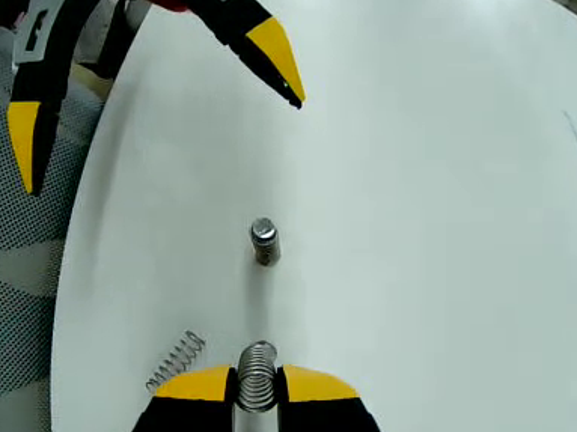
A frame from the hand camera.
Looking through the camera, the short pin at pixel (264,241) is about 16.9 centimetres away.
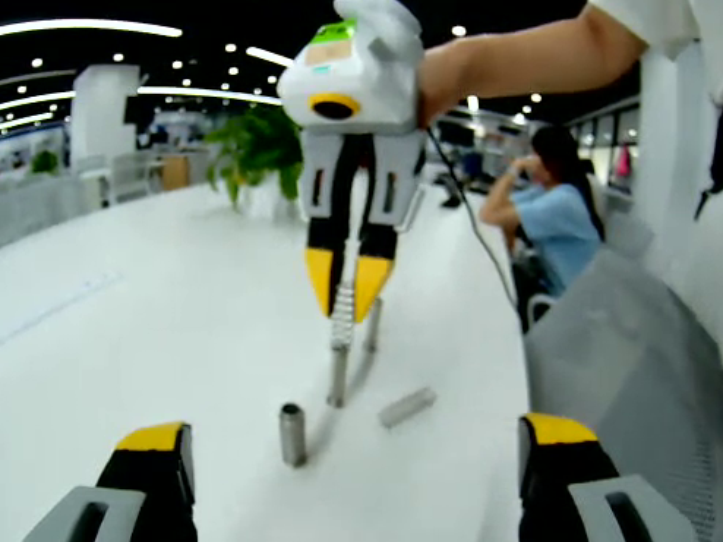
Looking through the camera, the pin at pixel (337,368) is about 22.6 centimetres away.
